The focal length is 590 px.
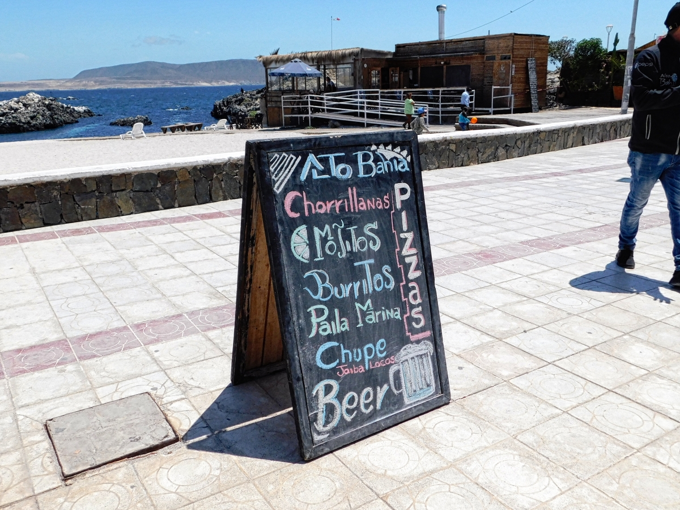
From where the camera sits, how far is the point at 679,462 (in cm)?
276

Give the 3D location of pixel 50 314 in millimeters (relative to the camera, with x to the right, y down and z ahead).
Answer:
(-2263, 468, 4613)

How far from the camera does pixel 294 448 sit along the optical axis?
2.94 m

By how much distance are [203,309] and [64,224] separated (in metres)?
3.77

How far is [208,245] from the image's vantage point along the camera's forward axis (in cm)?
649

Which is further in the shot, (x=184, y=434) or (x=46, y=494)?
(x=184, y=434)

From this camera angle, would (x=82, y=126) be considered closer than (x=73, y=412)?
No

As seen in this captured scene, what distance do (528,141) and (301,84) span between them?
60.1ft

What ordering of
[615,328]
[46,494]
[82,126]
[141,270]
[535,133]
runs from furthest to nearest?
[82,126], [535,133], [141,270], [615,328], [46,494]

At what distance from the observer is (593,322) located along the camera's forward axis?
4387mm

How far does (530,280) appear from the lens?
5324 mm

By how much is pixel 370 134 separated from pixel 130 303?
2805 mm

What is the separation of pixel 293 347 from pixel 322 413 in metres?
0.36

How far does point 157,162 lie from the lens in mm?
8172

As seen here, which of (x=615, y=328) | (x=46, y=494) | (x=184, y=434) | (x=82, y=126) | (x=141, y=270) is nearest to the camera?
(x=46, y=494)

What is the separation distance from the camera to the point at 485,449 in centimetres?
289

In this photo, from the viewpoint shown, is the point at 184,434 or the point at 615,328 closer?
the point at 184,434

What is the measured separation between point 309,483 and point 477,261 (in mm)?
3690

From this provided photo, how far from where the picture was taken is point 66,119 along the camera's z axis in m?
79.4

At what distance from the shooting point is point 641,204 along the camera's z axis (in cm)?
518

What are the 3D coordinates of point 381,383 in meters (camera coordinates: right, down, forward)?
(0.22, 0.67, 3.05)

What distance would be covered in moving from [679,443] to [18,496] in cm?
311

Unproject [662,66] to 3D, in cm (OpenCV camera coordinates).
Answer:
(254, -148, 464)
